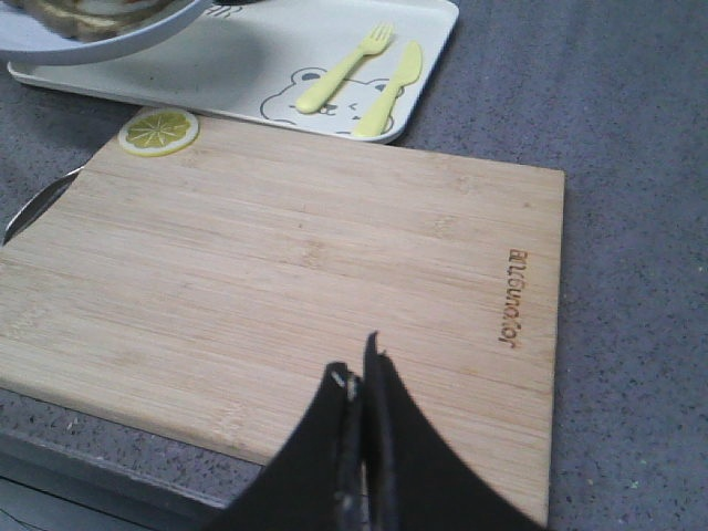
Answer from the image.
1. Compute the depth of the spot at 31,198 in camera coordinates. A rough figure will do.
39 cm
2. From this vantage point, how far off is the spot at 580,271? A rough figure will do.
34 cm
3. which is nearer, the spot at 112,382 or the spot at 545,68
the spot at 112,382
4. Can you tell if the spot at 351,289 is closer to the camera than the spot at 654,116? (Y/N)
Y
